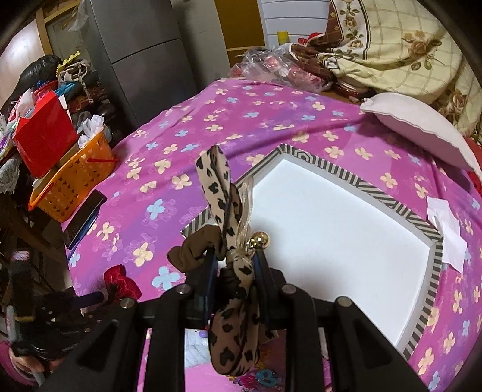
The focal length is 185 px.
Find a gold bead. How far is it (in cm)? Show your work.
Location: (260, 238)
Opposite edges: (248, 239), (269, 239)
Size in pixels = 269 − 248 = 21 px
Real size ≈ 1.4 cm
Distance from the camera = focal length × real size ÷ size in pixels = 185 × 1.4 ÷ 21 = 12.3 cm
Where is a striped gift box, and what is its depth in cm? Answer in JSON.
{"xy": [332, 229], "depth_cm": 23.0}
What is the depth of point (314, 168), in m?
0.29
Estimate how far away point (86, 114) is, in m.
0.76
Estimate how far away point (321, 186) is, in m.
0.28
